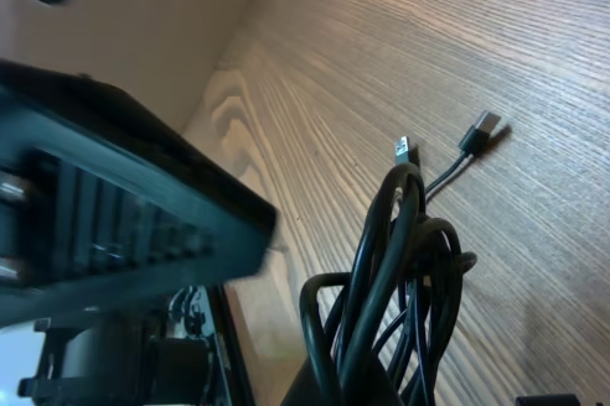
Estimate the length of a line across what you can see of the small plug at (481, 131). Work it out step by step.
Physical size ≈ 3.1 cm
Edge pixels: (466, 154), (493, 114)
Size in the image = √((493 - 466)² + (154 - 114)²) = 48 px
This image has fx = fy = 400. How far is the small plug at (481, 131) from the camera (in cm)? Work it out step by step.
Depth = focal length · physical size / size in the image = 400 · 3.1 / 48 = 25.8 cm
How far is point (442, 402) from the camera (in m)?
0.236
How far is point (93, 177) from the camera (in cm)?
9.5
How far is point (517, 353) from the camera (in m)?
0.211
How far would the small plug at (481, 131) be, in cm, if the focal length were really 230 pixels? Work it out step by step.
Depth = focal length · physical size / size in the image = 230 · 3.1 / 48 = 14.9 cm
